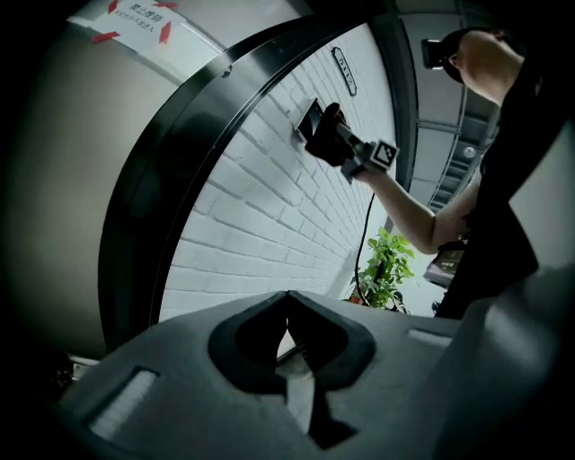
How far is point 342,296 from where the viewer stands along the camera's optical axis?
1.720 metres

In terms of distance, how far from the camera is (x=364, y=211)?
1.138 metres

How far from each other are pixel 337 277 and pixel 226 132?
4.005 feet

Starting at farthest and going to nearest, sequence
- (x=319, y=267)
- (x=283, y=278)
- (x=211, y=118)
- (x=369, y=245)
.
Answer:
(x=369, y=245), (x=319, y=267), (x=283, y=278), (x=211, y=118)

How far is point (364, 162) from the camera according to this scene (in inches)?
11.94

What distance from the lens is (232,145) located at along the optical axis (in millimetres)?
247

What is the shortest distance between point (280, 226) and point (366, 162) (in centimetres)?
30.6

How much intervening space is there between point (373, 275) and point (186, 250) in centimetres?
152.0

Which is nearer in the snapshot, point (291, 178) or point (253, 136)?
point (253, 136)

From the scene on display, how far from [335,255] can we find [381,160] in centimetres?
71.8

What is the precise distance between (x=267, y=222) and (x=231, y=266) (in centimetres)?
15.7

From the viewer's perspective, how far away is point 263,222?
0.375 meters

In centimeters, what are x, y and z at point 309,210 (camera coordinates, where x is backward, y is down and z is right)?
(-51.4, -6.9, 8.2)

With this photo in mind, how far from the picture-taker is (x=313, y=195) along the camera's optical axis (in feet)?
1.645

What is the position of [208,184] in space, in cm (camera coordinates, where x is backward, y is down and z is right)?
(-24.2, -8.8, -15.9)

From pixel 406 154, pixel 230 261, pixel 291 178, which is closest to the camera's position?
pixel 230 261

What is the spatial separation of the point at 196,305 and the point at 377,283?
4.377ft

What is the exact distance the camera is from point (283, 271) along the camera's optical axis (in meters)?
0.517

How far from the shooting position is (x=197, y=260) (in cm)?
26.7

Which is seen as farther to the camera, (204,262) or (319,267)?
(319,267)

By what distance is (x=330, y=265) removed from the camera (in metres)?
0.879

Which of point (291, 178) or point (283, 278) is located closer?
point (291, 178)

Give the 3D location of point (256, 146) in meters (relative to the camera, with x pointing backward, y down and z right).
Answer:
(-0.285, -0.191, -0.074)
